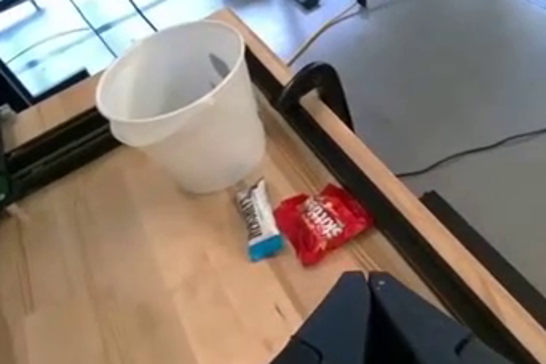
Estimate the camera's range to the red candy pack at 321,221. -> approximately 44.9 cm
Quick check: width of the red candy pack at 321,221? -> approximately 6.6 cm
